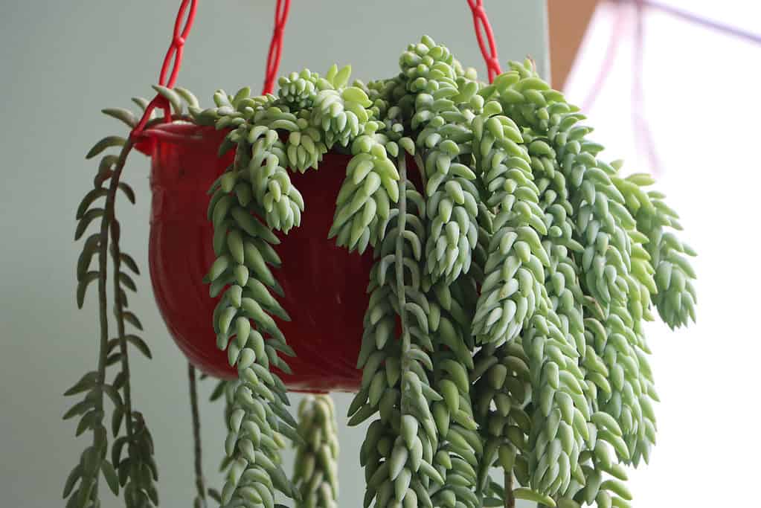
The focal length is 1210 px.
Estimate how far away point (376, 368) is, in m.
0.545
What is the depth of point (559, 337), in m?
0.537
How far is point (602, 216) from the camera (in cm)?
56.6
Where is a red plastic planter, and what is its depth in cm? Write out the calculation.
Location: (300, 272)
Opposite edges: (138, 146), (360, 373)
Apparent span = sqrt((360 - 138)^2 + (373 - 146)^2) = 318 px
Physical span ≈ 16.0 cm
Distance = focal length * physical span / apparent span = 1210 * 16.0 / 318 = 60.9 cm
